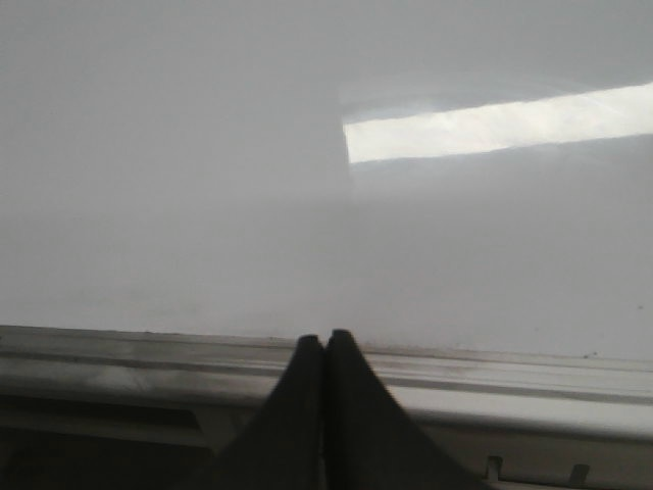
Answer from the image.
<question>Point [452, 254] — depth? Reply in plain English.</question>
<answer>20.1 cm or so.</answer>
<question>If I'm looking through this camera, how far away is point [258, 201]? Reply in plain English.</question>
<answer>About 21.1 cm.</answer>
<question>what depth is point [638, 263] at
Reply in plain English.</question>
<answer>Approximately 19.1 cm.</answer>
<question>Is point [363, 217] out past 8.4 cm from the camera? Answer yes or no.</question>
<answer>Yes.</answer>
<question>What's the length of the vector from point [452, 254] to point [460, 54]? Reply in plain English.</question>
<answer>The distance is about 8.3 cm.</answer>
